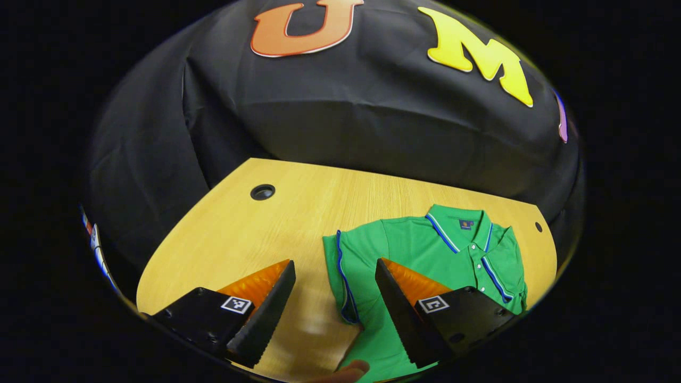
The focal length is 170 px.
### What's the distance to the light wooden table @ column 223, row 239 from the camera position?
Approximately 0.224 metres.

### Distance from camera to the point at column 219, row 140 minus distance to the point at column 456, row 217: what is it?
Approximately 0.118 metres.

### what is distance of the point at column 399, row 78 to the camera
Approximately 0.249 metres.

### Measure the straight-line distance from the light wooden table @ column 223, row 239 to the point at column 326, row 182.
Approximately 0.242 metres.

### What distance separates the point at column 246, row 88 from the camera?
Approximately 0.294 metres.

### From where the camera is, is the point at column 198, row 240 the more distant one compared to the point at column 340, row 100?
No.

### Give me the range from the camera to the point at column 326, row 182.
Approximately 0.362 metres.

